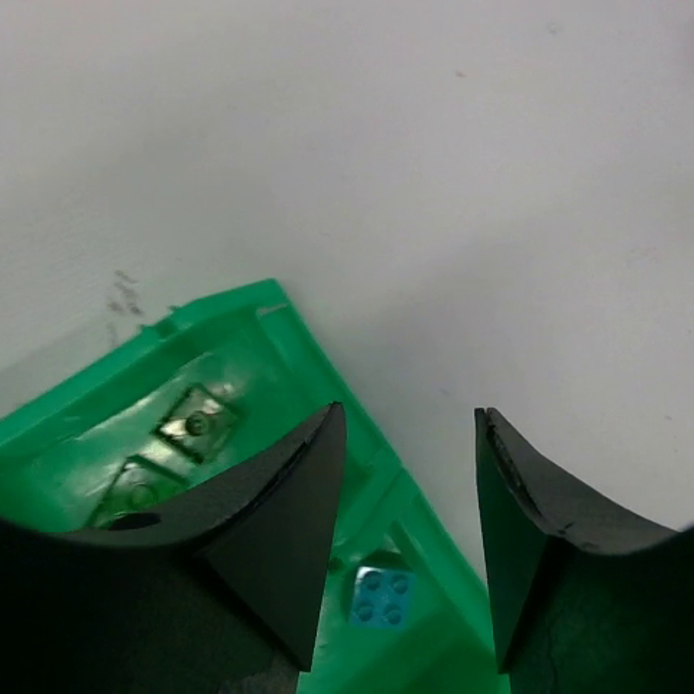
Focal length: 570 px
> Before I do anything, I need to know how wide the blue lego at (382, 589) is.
about 31 millimetres
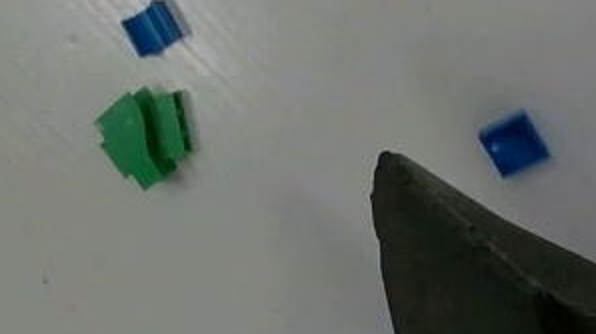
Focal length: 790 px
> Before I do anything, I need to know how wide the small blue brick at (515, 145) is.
about 16 millimetres
